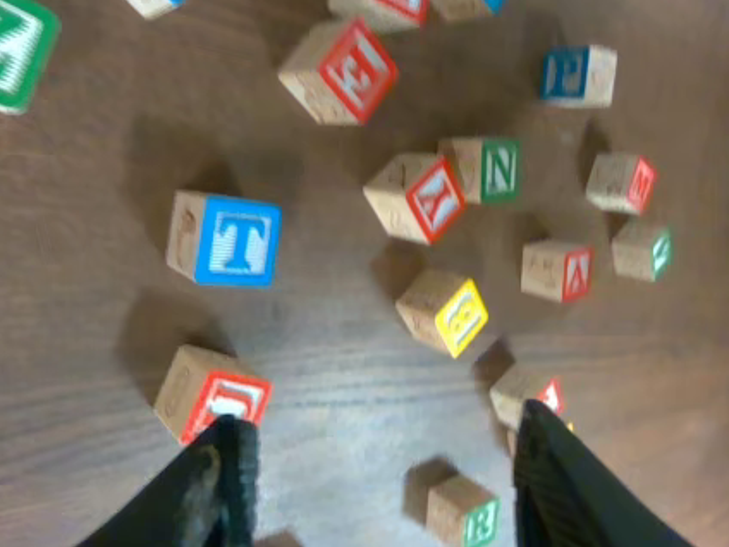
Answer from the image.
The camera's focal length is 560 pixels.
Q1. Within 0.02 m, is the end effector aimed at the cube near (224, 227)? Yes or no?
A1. No.

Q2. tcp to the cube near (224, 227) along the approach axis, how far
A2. 0.111 m.

